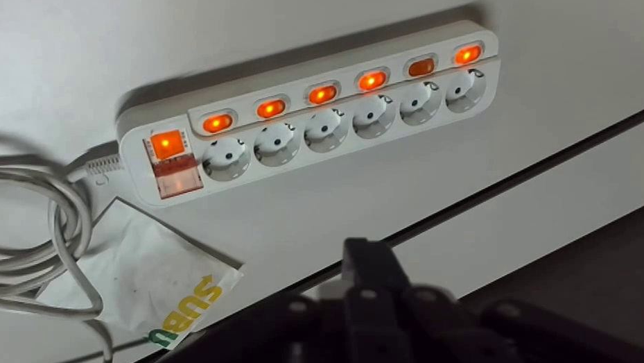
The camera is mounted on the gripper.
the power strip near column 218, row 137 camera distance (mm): 383
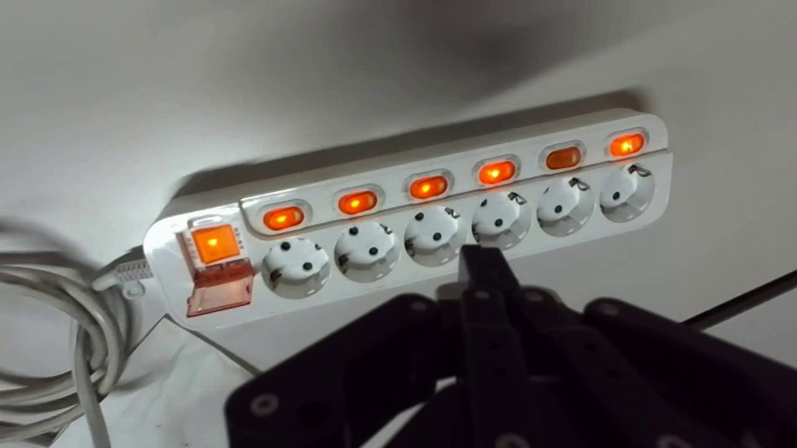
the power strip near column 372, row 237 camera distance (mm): 282
